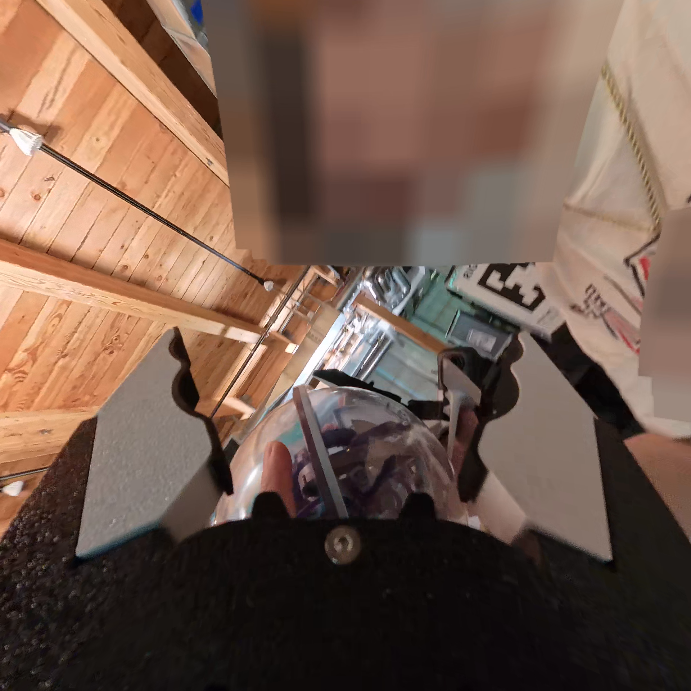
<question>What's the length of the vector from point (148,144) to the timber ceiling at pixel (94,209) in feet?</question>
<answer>1.9 ft.</answer>
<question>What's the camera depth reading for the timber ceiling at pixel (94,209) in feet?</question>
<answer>6.3 ft.</answer>
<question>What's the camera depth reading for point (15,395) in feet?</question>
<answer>7.0 ft.</answer>
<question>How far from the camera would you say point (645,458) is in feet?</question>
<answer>1.0 ft.</answer>
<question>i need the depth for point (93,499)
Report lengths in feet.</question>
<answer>0.2 ft.</answer>
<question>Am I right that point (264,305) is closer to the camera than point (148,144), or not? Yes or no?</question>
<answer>No.</answer>
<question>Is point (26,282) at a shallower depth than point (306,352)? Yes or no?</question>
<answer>Yes.</answer>
